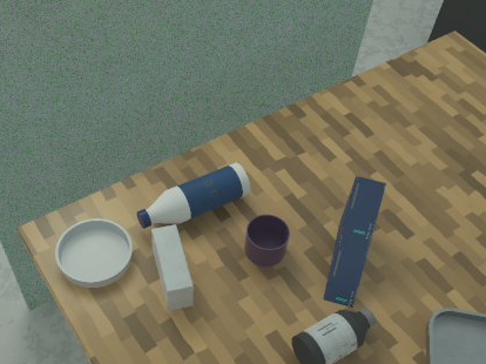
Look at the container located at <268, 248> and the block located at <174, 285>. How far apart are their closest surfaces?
0.11m
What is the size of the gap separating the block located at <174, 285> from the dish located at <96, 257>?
0.03m
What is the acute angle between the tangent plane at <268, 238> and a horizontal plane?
1 degree
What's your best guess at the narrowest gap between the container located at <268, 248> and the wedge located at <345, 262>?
0.08m
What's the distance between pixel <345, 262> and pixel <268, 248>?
0.13m
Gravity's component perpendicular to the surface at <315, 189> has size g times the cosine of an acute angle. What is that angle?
0 degrees
